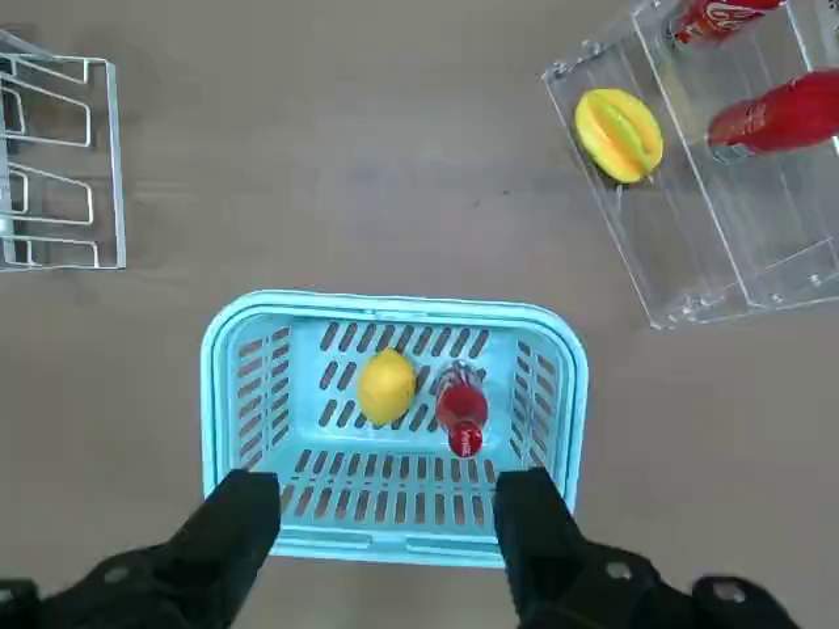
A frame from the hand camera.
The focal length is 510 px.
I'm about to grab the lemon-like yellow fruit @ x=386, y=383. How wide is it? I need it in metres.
0.072 metres
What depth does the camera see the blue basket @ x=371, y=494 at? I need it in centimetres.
Maybe 51.8 centimetres.
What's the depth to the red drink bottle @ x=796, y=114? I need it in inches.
14.5 inches.
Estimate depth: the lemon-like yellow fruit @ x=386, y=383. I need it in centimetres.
Around 54.7 centimetres.
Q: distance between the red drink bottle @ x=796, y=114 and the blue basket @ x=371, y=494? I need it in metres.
approx 0.487 metres
